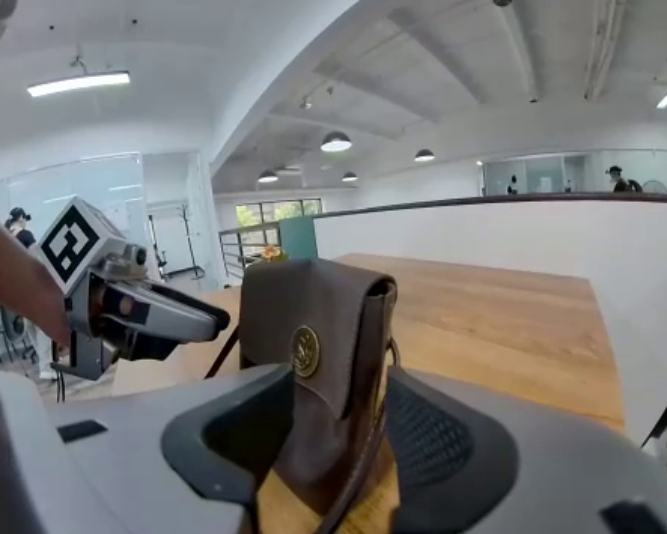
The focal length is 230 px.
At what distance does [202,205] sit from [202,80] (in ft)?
6.776

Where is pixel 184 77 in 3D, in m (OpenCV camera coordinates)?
(-2.317, -2.835, 2.476)

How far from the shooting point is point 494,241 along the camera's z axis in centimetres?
68.9

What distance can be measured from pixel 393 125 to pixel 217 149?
472.5 centimetres

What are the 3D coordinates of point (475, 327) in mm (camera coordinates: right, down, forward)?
(275, 121, 392)

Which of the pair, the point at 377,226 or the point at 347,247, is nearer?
the point at 377,226

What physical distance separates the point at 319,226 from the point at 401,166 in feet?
19.341

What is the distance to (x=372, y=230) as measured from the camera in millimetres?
1121

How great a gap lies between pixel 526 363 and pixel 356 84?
507.4cm

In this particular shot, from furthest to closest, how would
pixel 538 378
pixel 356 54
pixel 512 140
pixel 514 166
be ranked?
1. pixel 514 166
2. pixel 512 140
3. pixel 356 54
4. pixel 538 378

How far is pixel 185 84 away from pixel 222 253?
9.510 feet

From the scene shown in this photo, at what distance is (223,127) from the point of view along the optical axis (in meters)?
2.704

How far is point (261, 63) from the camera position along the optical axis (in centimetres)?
167.1

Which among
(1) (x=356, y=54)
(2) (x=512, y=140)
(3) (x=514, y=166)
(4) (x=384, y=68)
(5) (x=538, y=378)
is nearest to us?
(5) (x=538, y=378)

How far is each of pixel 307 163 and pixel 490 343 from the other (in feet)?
20.703

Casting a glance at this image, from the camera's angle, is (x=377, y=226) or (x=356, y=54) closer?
(x=377, y=226)

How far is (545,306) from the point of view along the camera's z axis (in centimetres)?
39.7

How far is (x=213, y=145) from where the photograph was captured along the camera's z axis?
10.504 feet

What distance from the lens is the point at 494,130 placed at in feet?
14.228

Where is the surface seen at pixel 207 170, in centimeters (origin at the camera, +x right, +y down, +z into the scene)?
(-214.0, -159.2, 338.4)

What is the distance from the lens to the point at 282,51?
1385mm

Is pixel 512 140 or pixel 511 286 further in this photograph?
pixel 512 140

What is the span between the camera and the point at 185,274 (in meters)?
5.165
